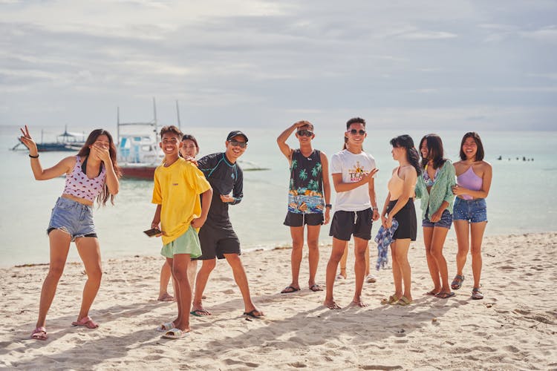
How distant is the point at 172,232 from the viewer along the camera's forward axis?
16.0 ft

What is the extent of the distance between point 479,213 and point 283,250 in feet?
19.6

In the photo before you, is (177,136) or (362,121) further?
(362,121)

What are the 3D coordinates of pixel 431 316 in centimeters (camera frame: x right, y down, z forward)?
(164, 140, 570)

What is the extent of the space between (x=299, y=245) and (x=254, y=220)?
1368cm

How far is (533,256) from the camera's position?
929 centimetres

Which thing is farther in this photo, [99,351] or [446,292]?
[446,292]

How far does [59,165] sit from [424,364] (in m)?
3.58

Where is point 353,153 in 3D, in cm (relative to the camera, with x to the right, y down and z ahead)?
(85, -37, 610)

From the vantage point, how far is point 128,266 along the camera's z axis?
9.95m

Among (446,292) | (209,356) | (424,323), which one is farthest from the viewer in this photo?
(446,292)

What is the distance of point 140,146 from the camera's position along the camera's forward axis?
49031mm

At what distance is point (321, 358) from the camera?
4.55m

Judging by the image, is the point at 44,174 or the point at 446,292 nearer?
the point at 44,174

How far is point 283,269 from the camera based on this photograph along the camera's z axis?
896 centimetres

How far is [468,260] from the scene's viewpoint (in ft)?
30.4

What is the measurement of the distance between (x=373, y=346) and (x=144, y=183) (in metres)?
38.2

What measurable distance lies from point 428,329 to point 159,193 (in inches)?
116

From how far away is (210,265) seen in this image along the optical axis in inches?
225

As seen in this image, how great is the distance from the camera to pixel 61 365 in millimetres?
4266

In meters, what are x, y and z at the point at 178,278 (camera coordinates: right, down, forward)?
(-0.92, 0.86, 4.90)

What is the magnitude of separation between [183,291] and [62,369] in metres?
1.18

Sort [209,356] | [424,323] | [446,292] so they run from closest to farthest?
[209,356]
[424,323]
[446,292]
